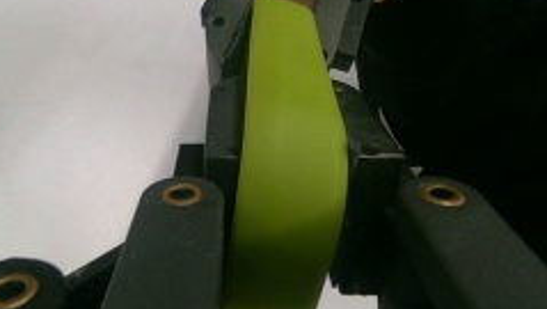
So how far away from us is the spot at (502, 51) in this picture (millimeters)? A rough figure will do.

291 millimeters

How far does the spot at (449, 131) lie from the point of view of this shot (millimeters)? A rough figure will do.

344 millimeters

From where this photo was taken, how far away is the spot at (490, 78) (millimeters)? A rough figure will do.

307 millimeters

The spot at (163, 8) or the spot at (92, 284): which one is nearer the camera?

the spot at (92, 284)

